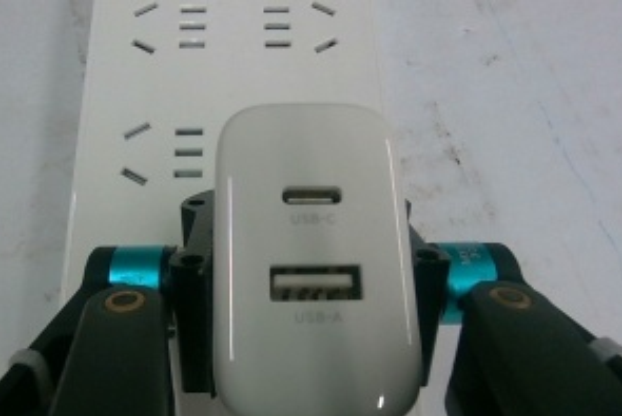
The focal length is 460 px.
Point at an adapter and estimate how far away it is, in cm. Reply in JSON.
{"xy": [319, 364], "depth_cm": 7.1}
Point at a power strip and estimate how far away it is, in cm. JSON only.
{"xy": [197, 60], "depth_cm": 13.3}
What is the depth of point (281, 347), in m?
0.07
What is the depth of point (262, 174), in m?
0.08
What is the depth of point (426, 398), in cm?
13.0
